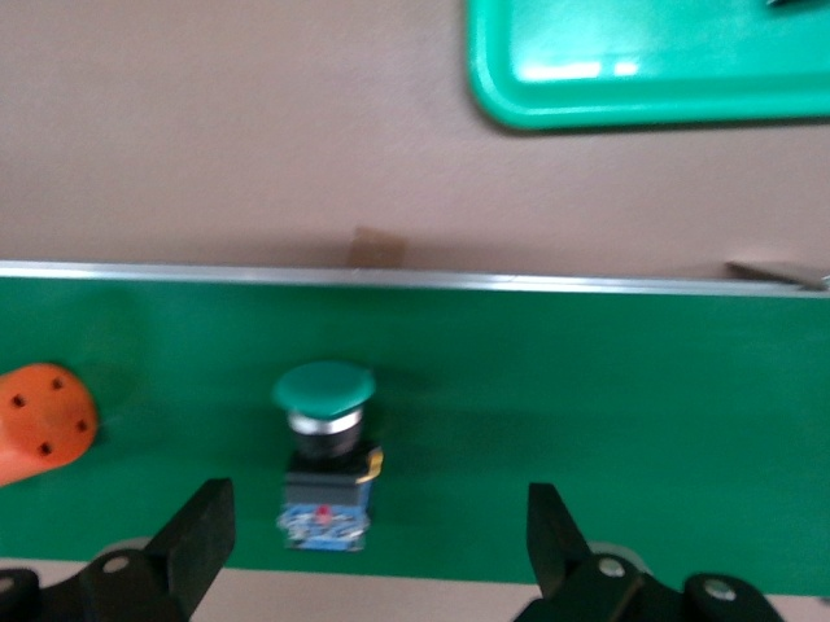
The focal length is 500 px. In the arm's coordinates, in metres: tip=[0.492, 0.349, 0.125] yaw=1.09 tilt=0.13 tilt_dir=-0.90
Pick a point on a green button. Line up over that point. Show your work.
Green button: at (326, 455)
Going straight down, the gripper lands at: (400, 414)
Offset right in the picture ≈ -0.028 m
Offset up in the picture ≈ -0.008 m
Picture right, in the arm's axes = (cos(yaw), sin(yaw)) = (cos(1.09), sin(1.09)) = (0.462, 0.887)
Picture up, in the arm's axes = (-sin(yaw), cos(yaw)) = (-0.887, 0.462)
Move = offset right × picture right + offset up × picture up = -0.028 × (0.462, 0.887) + (-0.008) × (-0.887, 0.462) = (-0.006, -0.029) m
Goal = tip + move = (0.492, 0.349) + (-0.006, -0.029) = (0.486, 0.320) m
Distance to move = √((-0.006)² + (-0.029)²) = 0.030 m
Lined up to begin with (within 0.02 m)? 0.030 ≥ 0.02, so no
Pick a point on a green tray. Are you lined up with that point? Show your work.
Green tray: at (650, 65)
Going straight down, the gripper lands at: (400, 414)
Offset right in the picture ≈ 0.120 m
Offset up in the picture ≈ 0.156 m
Picture right, in the arm's axes = (cos(yaw), sin(yaw)) = (cos(1.09), sin(1.09)) = (0.462, 0.887)
Picture up, in the arm's axes = (-sin(yaw), cos(yaw)) = (-0.887, 0.462)
Move = offset right × picture right + offset up × picture up = 0.120 × (0.462, 0.887) + 0.156 × (-0.887, 0.462) = (-0.083, 0.179) m
Goal = tip + move = (0.492, 0.349) + (-0.083, 0.179) = (0.409, 0.528) m
Distance to move = √((-0.083)² + 0.179²) = 0.197 m
Lined up (within 0.02 m)? 0.197 ≥ 0.02, so no
